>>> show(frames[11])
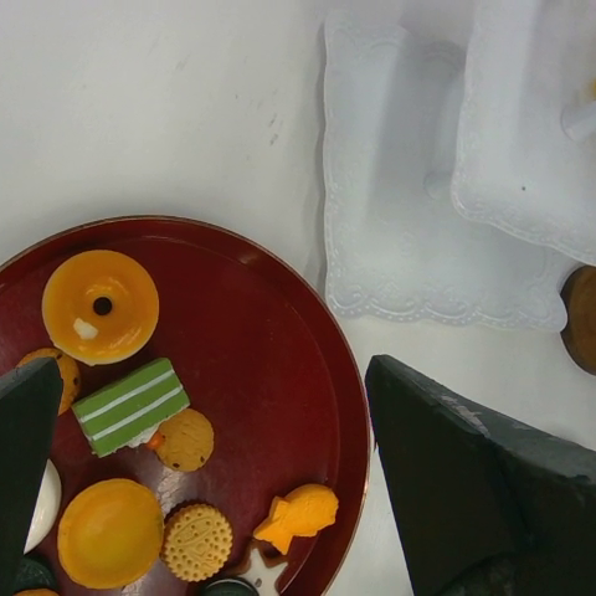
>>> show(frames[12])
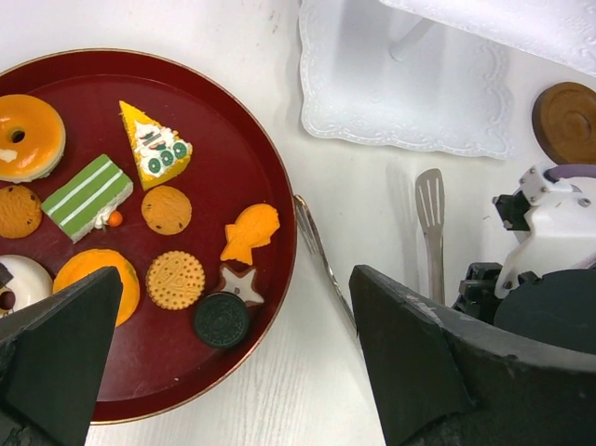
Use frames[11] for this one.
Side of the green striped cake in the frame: left.
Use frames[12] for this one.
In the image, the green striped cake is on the left.
